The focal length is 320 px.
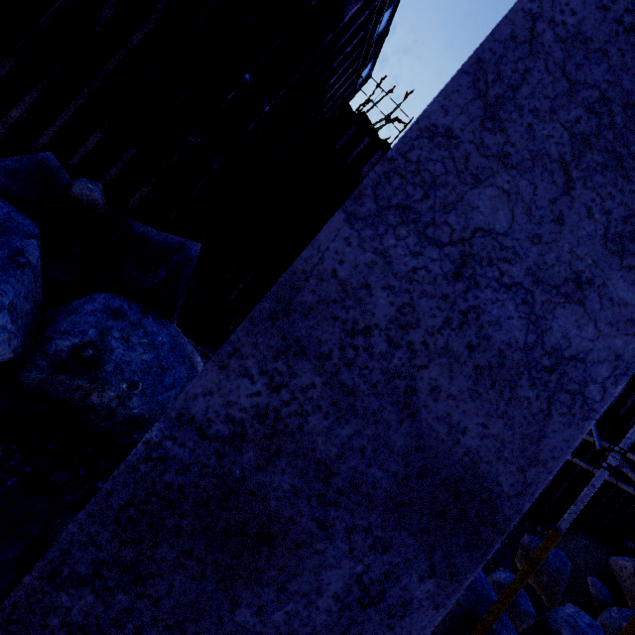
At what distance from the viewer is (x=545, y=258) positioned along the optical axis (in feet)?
1.83

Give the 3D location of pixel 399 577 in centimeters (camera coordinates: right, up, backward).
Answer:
(14, -45, -55)

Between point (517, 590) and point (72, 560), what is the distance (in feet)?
14.8

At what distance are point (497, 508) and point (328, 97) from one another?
363 inches

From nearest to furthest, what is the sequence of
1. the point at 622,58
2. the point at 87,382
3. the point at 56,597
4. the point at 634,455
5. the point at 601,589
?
the point at 56,597 → the point at 622,58 → the point at 87,382 → the point at 634,455 → the point at 601,589

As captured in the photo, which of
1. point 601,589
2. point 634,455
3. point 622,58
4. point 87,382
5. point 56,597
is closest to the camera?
point 56,597

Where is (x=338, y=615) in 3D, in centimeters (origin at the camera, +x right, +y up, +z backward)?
(4, -51, -54)

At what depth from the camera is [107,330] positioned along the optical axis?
2645 millimetres

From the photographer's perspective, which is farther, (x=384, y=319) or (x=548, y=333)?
(x=548, y=333)

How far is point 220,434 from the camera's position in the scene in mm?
509

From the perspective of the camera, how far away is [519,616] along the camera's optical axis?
5.34 meters

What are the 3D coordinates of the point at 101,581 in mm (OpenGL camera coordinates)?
(-339, -415, -498)

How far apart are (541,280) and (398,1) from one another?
15429 mm

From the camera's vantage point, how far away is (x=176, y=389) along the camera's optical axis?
10.3ft

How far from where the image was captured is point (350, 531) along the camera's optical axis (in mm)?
540

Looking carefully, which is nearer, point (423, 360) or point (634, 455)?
point (423, 360)

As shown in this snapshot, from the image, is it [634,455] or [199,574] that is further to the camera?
[634,455]

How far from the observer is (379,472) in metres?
0.54

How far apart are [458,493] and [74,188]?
3.91 metres

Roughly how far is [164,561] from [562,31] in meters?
1.10

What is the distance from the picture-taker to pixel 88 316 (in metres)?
2.54

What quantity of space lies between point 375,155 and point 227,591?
10.3 m

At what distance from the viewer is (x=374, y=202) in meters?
0.52
